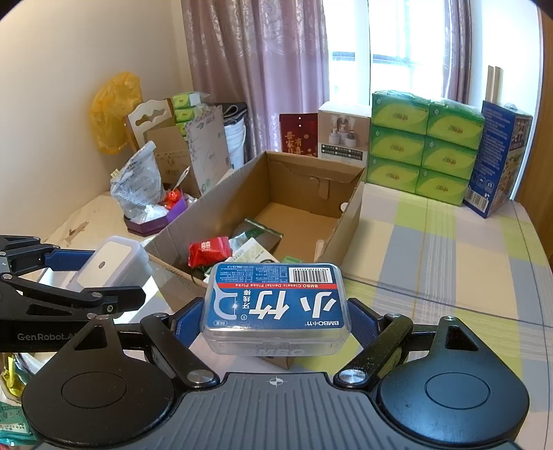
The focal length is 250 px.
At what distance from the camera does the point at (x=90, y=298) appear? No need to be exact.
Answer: ~12 cm
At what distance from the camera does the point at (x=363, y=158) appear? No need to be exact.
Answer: ~59 cm
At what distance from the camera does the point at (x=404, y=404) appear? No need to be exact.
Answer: ~4 cm
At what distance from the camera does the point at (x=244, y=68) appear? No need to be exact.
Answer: ~138 cm
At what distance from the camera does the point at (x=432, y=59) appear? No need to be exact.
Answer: ~103 cm
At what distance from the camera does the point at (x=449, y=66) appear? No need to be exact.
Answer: ~90 cm
